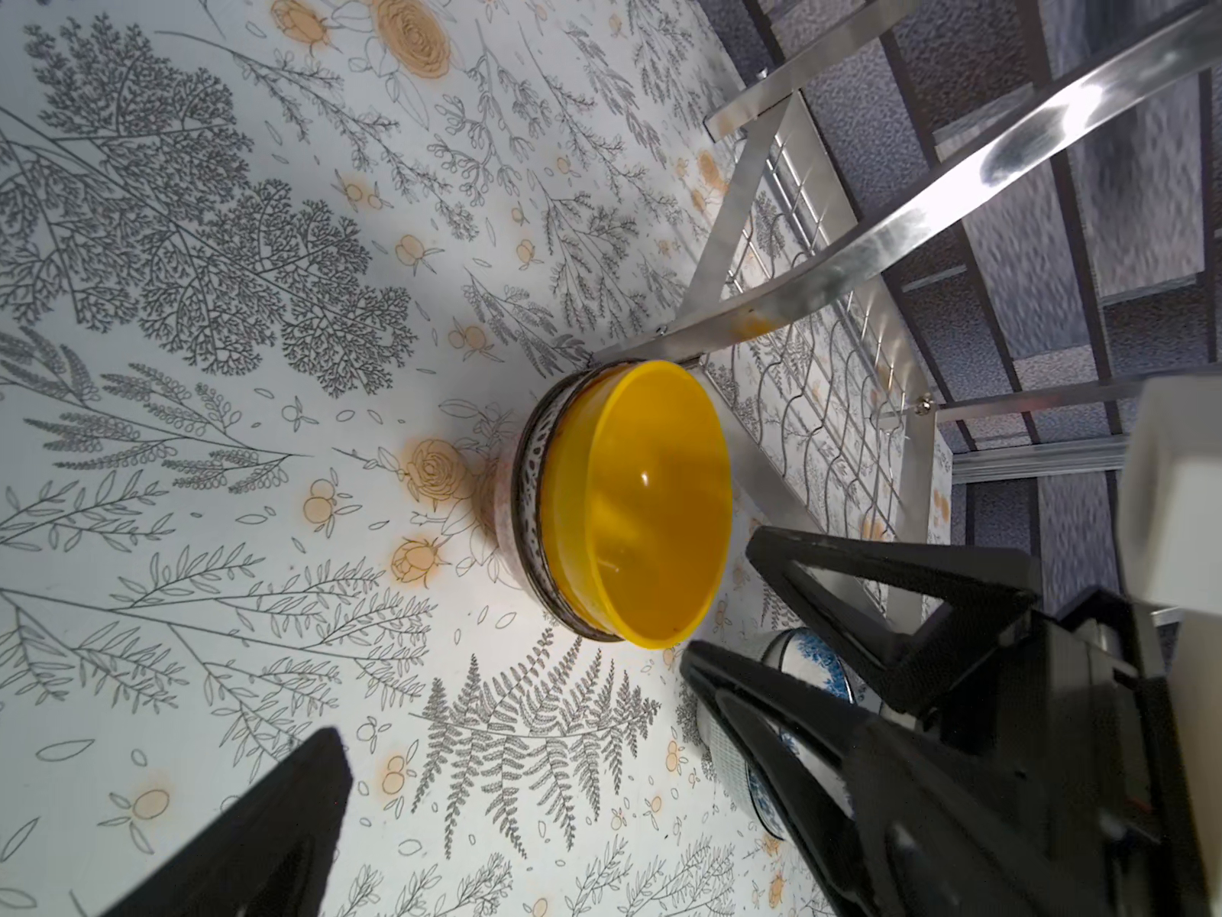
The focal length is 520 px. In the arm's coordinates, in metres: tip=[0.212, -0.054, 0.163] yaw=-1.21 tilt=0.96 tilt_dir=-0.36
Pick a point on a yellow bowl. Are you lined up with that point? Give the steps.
Yellow bowl: at (645, 501)
Going straight down, the gripper lands at: (330, 651)
Gap right in the image ≈ 0.127 m
Gap up in the image ≈ 0.060 m
Image right, in the arm's axes = (cos(yaw), sin(yaw)) = (cos(-1.21), sin(-1.21)) = (0.353, -0.936)
Image up, in the arm's axes = (-sin(yaw), cos(yaw)) = (0.936, 0.353)
Move = gap right · image right + gap up · image up = 0.127 · (0.353, -0.936) + 0.060 · (0.936, 0.353) = (0.101, -0.098) m
New position = tip + move = (0.212, -0.054) + (0.101, -0.098) = (0.313, -0.152) m
Length of the move = √(0.101² + (-0.098)²) = 0.141 m
Lined up (within 0.02 m)? 0.141 ≥ 0.02, so no
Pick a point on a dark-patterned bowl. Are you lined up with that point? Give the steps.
Dark-patterned bowl: at (537, 476)
Going straight down, the gripper lands at: (330, 651)
Gap right in the image ≈ 0.052 m
Gap up in the image ≈ 0.063 m
Image right, in the arm's axes = (cos(yaw), sin(yaw)) = (cos(-1.21), sin(-1.21)) = (0.353, -0.936)
Image up, in the arm's axes = (-sin(yaw), cos(yaw)) = (0.936, 0.353)
Move = gap right · image right + gap up · image up = 0.052 · (0.353, -0.936) + 0.063 · (0.936, 0.353) = (0.077, -0.026) m
New position = tip + move = (0.212, -0.054) + (0.077, -0.026) = (0.289, -0.080) m
Length of the move = √(0.077² + (-0.026)²) = 0.081 m
Lined up (within 0.02 m)? 0.081 ≥ 0.02, so no
